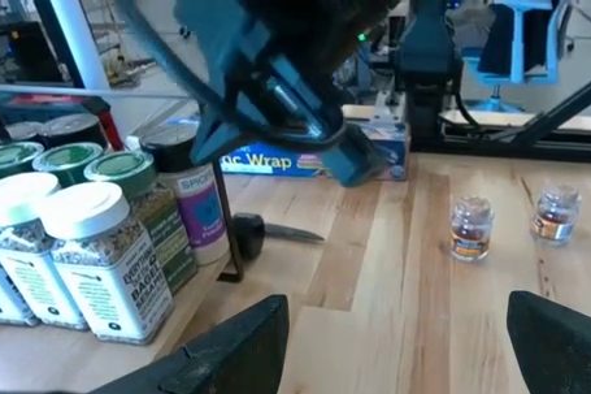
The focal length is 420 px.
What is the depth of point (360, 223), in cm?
48.2
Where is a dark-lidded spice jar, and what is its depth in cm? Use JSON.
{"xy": [124, 168], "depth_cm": 27.7}
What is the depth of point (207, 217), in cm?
33.8
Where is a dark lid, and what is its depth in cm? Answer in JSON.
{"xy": [69, 124], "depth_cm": 33.3}
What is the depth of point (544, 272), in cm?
41.0
